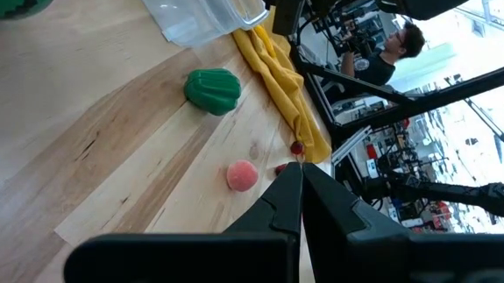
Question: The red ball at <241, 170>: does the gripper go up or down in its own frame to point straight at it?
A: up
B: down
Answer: B: down

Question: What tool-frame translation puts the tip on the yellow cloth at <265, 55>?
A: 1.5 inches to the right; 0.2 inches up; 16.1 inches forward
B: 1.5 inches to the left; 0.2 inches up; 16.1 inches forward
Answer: B: 1.5 inches to the left; 0.2 inches up; 16.1 inches forward

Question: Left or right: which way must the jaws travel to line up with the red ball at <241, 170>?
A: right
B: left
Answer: B: left

